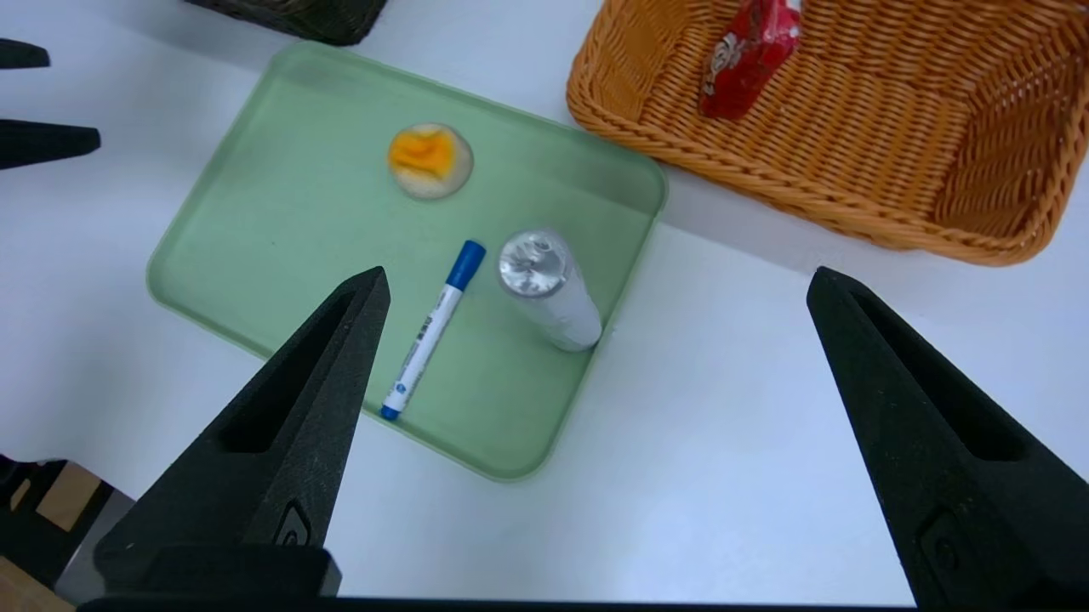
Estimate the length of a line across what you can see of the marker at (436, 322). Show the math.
Actual size ≈ 14.7 cm
Opposite edges: (386, 419), (477, 243)
Apparent size = √((477 − 386)² + (419 − 243)²) = 198 px
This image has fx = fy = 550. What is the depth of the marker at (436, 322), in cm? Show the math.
Distance from the camera = focal length × actual size / apparent size = 550 × 14.7 / 198 = 40.8 cm
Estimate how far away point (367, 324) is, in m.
0.10
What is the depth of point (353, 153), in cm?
47.7
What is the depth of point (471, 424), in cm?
40.4
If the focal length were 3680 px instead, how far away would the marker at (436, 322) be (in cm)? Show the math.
Distance from the camera = focal length × actual size / apparent size = 3680 × 14.7 / 198 = 273.2 cm
